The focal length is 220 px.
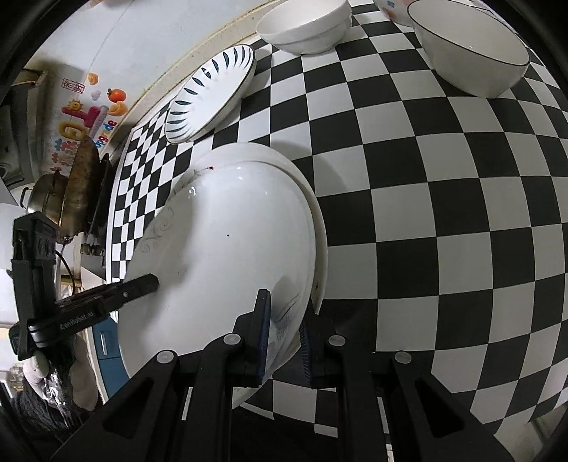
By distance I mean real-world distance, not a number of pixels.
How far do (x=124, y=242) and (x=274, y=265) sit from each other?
39.0cm

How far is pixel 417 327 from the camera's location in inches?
4.54

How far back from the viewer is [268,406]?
0.161 meters

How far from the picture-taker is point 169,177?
28.6 cm

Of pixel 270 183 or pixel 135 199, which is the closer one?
pixel 270 183

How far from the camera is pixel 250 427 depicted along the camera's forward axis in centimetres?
16.8

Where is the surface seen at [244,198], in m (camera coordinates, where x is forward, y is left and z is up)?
(0.162, 0.029, 0.032)

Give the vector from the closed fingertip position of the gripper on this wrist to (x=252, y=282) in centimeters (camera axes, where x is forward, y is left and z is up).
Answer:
(2.1, 2.2, 0.8)

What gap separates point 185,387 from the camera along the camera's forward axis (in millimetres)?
62

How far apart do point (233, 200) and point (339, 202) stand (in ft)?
0.268

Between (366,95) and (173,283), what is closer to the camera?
(366,95)

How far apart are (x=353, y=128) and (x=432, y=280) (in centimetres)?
12.9

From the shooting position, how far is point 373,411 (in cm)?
4.2

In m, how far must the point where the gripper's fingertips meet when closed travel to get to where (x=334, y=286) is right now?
0.041

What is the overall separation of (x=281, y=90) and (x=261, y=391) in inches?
11.98

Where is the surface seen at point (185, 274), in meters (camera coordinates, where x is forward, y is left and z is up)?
(0.188, 0.090, -0.032)

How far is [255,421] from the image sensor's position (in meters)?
0.167

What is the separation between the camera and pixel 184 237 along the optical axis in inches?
7.73

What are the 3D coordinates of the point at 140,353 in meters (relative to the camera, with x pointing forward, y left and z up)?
(0.153, 0.133, -0.105)

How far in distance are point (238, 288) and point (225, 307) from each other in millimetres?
20

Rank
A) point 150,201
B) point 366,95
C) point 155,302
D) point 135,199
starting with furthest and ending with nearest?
point 135,199 > point 150,201 > point 155,302 > point 366,95

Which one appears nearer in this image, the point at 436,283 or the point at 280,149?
the point at 436,283

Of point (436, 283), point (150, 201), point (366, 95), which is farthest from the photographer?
point (150, 201)

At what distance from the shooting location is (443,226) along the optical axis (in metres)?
0.114

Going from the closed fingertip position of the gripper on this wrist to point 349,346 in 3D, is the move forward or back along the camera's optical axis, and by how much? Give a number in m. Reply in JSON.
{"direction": "back", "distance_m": 0.057}

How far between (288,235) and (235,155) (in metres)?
0.081

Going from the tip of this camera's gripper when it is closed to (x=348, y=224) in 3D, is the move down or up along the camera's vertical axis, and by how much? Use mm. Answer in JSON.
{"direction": "up", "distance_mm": 48}
